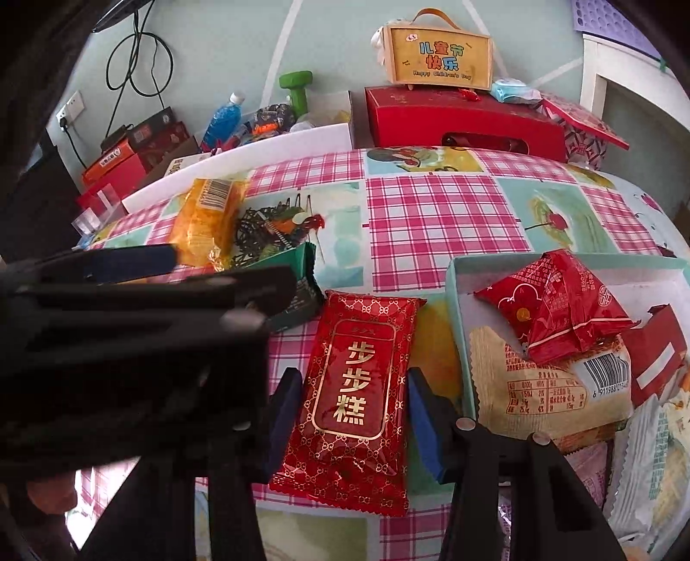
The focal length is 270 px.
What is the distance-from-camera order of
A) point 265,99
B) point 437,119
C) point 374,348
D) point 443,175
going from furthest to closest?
point 265,99 > point 437,119 > point 443,175 > point 374,348

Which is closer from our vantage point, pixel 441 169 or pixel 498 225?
pixel 498 225

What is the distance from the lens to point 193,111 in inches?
17.47

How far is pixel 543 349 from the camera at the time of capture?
0.269 ft

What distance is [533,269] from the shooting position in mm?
107

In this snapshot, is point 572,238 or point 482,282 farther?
point 572,238

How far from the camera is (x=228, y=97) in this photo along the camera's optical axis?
1.427ft

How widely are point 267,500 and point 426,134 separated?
422 millimetres

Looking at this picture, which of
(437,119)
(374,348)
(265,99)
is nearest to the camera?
(374,348)

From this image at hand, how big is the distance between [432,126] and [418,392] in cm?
36.0

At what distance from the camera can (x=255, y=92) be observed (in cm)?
43.6

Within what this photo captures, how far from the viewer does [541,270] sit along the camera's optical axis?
0.102 metres

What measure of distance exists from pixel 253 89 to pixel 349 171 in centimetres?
46.7

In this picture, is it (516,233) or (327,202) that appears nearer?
(516,233)

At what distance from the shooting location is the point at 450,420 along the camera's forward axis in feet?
0.264

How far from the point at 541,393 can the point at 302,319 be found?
0.408ft

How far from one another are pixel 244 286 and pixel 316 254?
0.120 m

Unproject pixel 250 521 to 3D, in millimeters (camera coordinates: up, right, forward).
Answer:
(-48, -22, 41)

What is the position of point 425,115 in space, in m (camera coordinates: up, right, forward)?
(0.264, 0.107, 0.291)

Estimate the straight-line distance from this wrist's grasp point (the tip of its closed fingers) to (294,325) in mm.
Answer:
47

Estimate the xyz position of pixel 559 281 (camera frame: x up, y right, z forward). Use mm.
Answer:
(10, 90, 88)

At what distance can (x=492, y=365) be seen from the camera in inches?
3.63

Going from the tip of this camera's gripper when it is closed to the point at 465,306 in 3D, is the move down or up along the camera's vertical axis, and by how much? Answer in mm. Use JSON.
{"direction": "up", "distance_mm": 36}

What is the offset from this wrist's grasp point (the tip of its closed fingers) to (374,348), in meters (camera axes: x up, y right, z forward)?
(0.016, 0.011, -0.003)

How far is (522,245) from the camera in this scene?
17.0 centimetres

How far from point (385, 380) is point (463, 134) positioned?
369 mm

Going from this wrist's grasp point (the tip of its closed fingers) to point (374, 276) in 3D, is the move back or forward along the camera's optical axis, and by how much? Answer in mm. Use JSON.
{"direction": "forward", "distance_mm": 43}
